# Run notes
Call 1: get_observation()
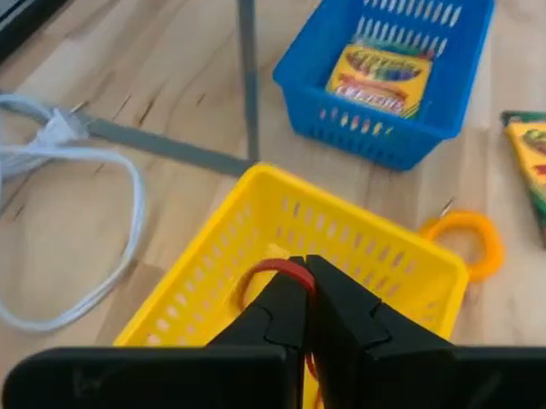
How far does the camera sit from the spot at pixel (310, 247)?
8.3 inches
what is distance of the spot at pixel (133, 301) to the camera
8.3 inches
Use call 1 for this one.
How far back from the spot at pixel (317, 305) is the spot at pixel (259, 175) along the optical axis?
4.1 inches
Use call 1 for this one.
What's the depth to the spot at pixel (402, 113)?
10.6 inches
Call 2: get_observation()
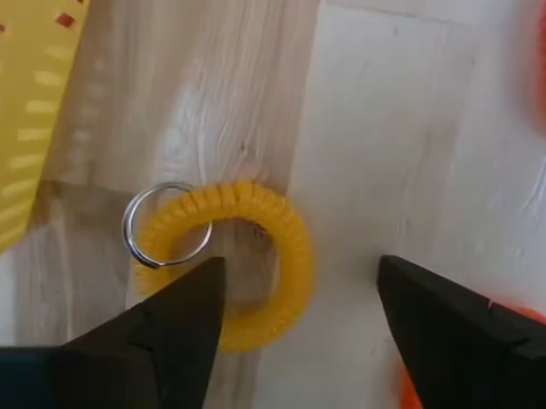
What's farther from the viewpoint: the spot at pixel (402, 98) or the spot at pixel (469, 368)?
The spot at pixel (402, 98)
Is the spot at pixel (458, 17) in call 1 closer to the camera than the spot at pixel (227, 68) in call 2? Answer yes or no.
No
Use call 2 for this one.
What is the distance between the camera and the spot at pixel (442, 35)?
3.6 inches
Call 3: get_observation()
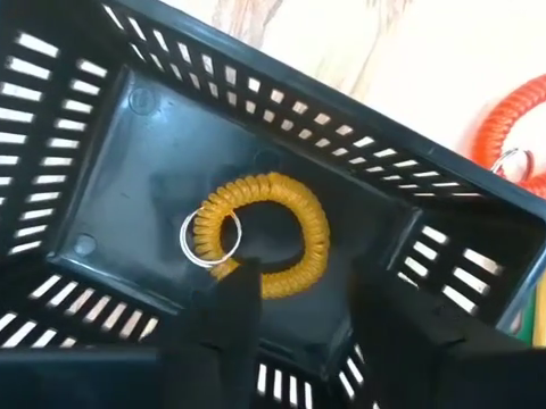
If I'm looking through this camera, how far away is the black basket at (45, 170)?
5.0 inches
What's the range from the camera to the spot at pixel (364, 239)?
6.0 inches
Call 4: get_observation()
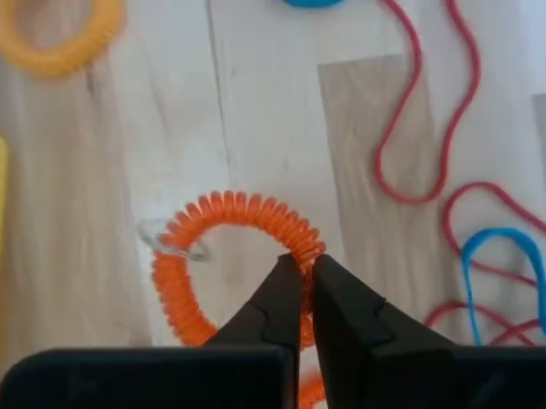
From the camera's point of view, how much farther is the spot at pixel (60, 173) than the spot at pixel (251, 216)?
1.8 inches
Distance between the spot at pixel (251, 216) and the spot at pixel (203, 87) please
3.0 inches
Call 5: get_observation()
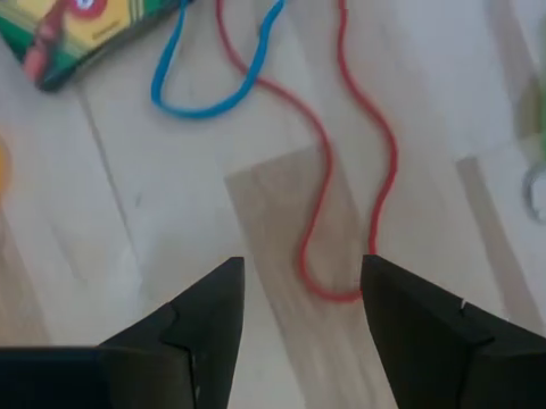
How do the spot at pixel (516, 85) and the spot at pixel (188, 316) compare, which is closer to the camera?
The spot at pixel (188, 316)
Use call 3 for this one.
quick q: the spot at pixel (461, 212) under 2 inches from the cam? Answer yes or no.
No
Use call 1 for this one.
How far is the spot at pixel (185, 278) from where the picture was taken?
6.6 inches
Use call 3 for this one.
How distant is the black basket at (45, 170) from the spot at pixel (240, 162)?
2.7 inches
